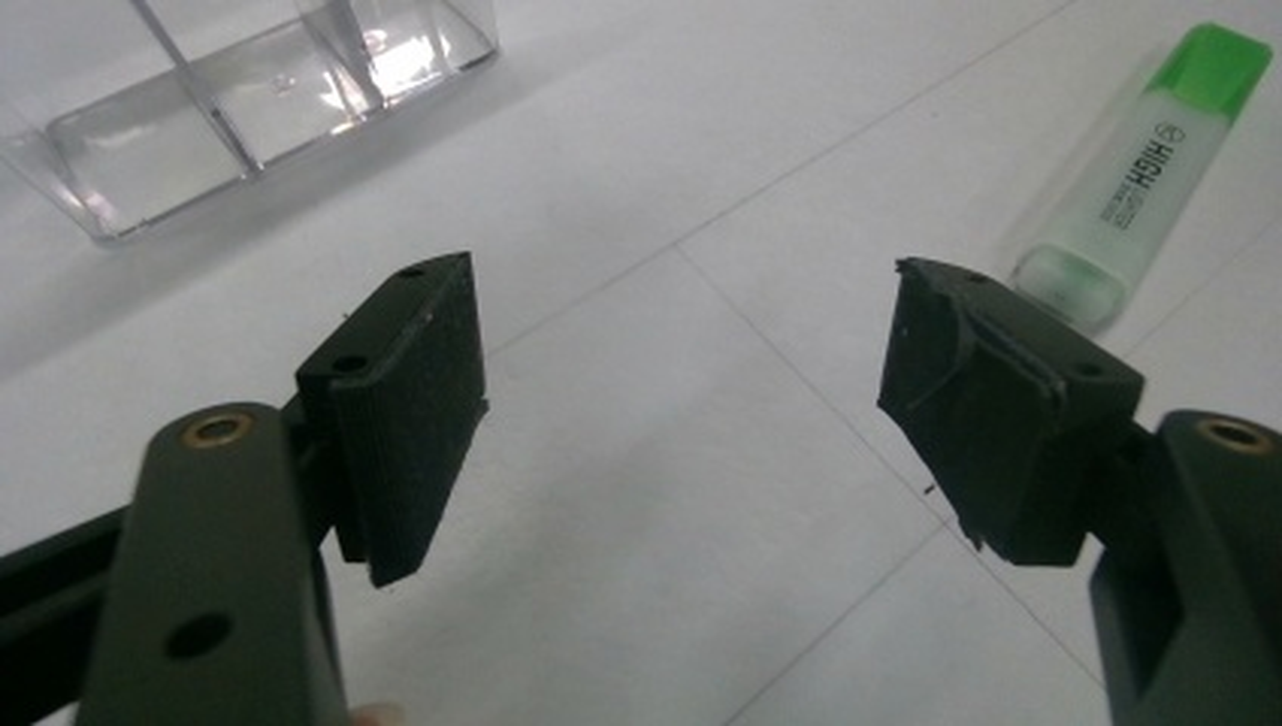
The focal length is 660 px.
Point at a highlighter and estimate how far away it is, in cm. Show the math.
Position in the image: (1150, 167)
Opposite edges: (1105, 142), (1188, 197)
Apparent size = √((1188 - 1105)² + (197 - 142)²) = 100 px
Actual size ≈ 2.5 cm
Distance = focal length · actual size / apparent size = 660 · 2.5 / 100 = 16.5 cm
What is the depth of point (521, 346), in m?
0.161
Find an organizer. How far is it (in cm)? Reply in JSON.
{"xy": [243, 104], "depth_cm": 19.4}
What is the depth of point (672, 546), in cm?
14.0
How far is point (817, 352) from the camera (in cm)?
16.2
